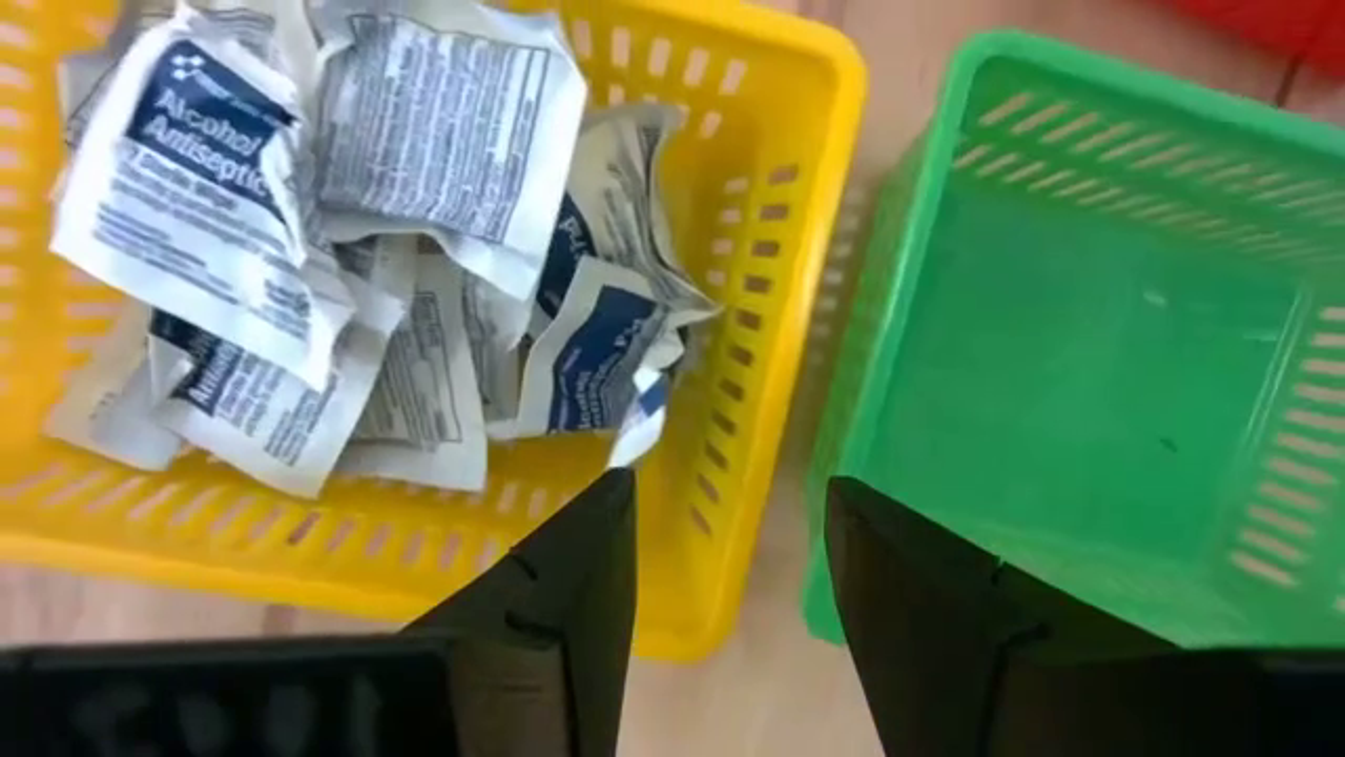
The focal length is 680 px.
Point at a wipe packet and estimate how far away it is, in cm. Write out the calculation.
Position in the image: (183, 179)
Edges: (176, 313), (291, 84)
Size in pixels = √((291 − 176)² + (313 − 84)²) = 256 px
Physical size ≈ 4.3 cm
Distance = focal length × physical size ÷ size in pixels = 680 × 4.3 ÷ 256 = 11.4 cm
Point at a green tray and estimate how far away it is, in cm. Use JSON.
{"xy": [1085, 400], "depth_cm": 19.6}
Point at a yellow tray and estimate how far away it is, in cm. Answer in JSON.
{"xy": [370, 549], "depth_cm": 13.6}
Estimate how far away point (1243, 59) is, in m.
0.181
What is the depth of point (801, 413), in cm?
18.9
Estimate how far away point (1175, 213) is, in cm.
16.9
